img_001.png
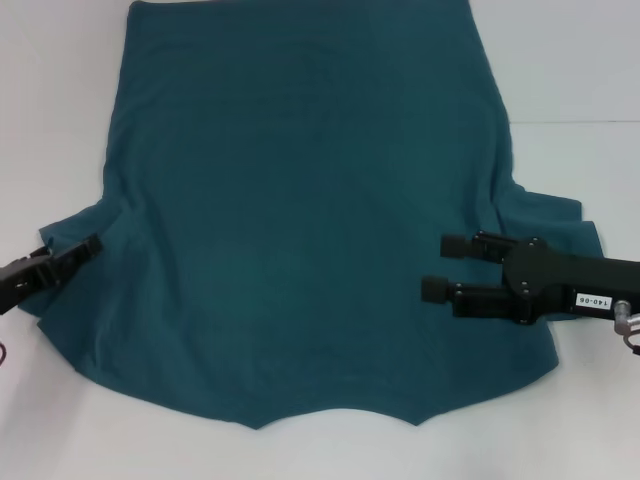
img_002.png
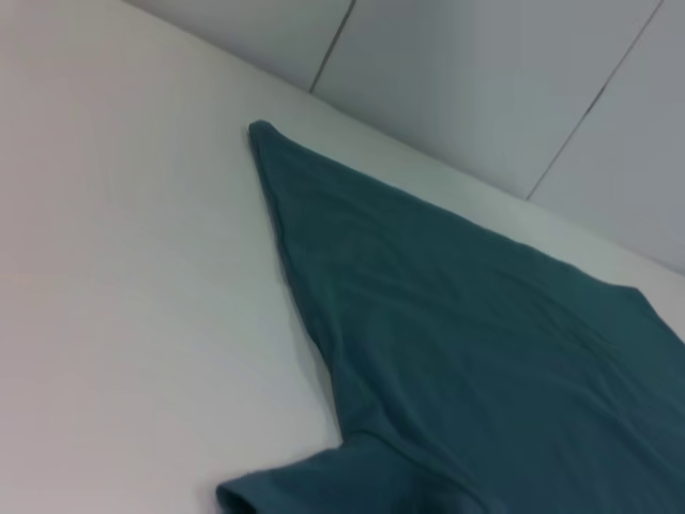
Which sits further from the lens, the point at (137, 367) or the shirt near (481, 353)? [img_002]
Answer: The shirt near (481, 353)
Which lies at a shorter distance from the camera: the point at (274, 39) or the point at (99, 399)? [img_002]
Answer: The point at (99, 399)
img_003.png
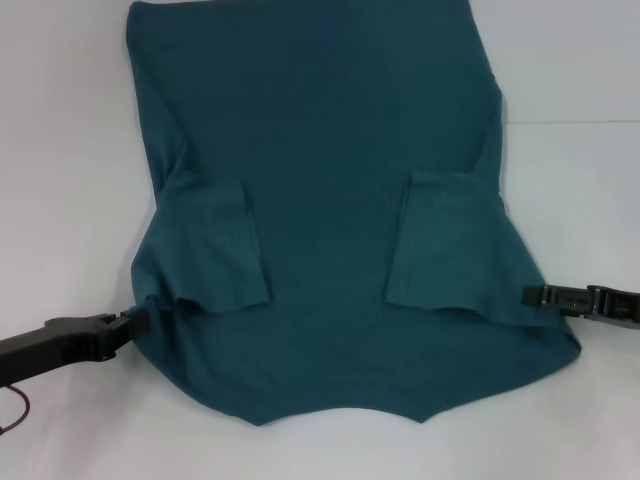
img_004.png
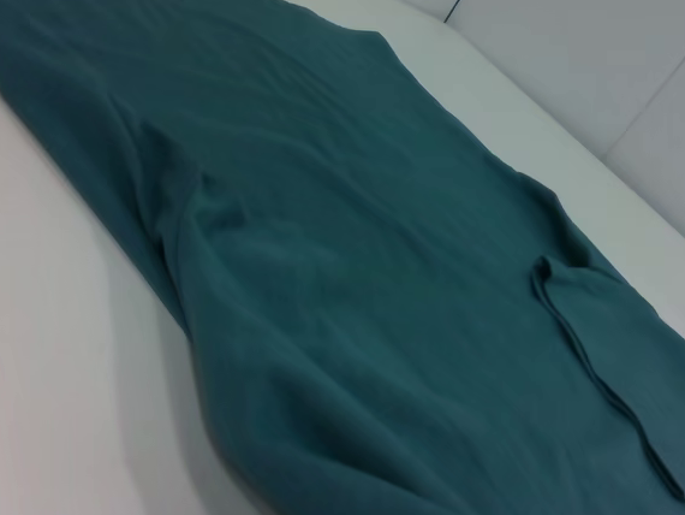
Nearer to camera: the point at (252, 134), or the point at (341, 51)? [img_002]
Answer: The point at (252, 134)
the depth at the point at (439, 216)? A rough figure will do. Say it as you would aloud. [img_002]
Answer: Seventy-two centimetres
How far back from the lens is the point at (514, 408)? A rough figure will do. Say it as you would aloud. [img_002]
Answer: Forty-one centimetres
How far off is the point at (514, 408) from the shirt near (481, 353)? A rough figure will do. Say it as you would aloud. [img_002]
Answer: Six centimetres
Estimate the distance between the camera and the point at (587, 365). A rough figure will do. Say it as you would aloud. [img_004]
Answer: Forty-five centimetres
